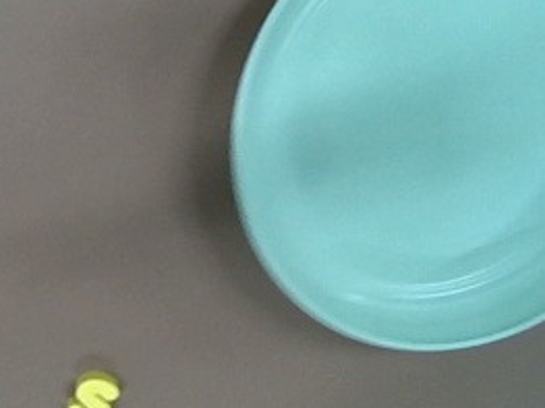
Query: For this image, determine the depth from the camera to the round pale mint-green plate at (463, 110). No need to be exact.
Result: 0.37 metres.
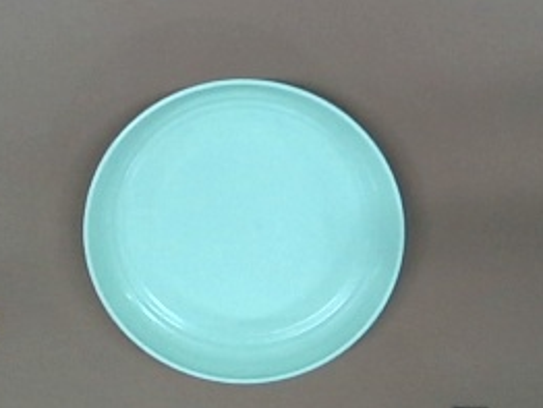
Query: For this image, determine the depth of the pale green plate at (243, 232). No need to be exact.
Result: 0.52 metres.
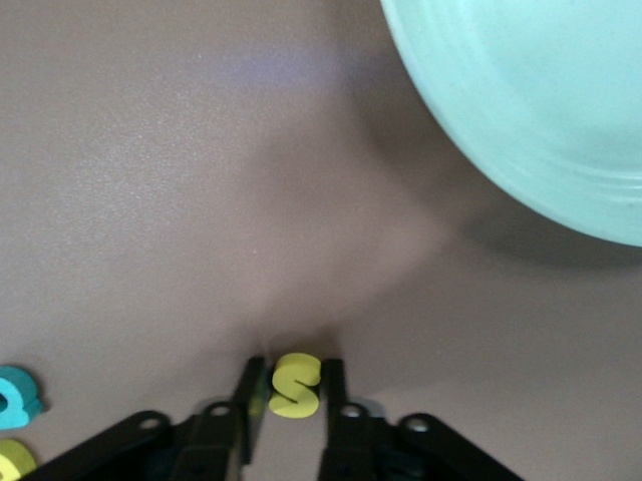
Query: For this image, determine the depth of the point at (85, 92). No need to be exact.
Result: 0.13 metres.
